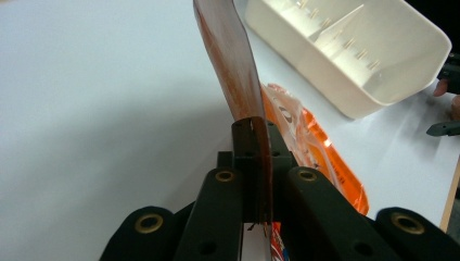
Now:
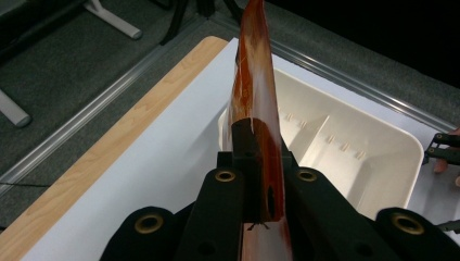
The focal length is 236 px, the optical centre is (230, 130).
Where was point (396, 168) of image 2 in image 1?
[414, 67]
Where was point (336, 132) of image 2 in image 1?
[359, 34]
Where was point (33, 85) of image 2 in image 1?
out of view
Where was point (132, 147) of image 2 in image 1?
out of view
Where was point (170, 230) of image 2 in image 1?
on the gripper
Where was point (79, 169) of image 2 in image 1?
out of view
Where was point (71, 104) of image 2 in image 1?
out of view
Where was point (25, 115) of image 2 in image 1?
out of view
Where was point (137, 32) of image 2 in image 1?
out of view
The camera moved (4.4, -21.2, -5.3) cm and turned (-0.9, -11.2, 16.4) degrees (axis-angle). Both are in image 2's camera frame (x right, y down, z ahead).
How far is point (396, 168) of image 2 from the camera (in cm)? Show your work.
Same point in image 1: (414, 67)
Lens distortion: small
Corrected for the turn = (414, 67) rotated by (0.9, 11.2, -16.4) degrees = (470, -16)
Parallax in y = -16 − 168 = -184 px
Pixels from centre = -16 − 130 = -146 px
Depth = (focal length × move down − pixels from centre × move ahead) / parallax = (236 × (-21.2) − (-146) × (-5.3)) / (-184) = (-5003.2 − 773.8) / (-184) = -5777 / (-184) = 31.4 cm
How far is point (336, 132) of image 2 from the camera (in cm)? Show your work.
Same point in image 1: (359, 34)
Lens distortion: small
Corrected for the turn = (359, 34) rotated by (0.9, 11.2, -16.4) degrees = (388, -27)
Parallax in y = -27 − 132 = -159 px
Pixels from centre = -27 − 130 = -157 px
Depth = (focal length × move down − pixels from centre × move ahead) / parallax = (236 × (-21.2) − (-157) × (-5.3)) / (-159) = (-5003.2 − 832.1) / (-159) = -5835.3 / (-159) = 36.7 cm
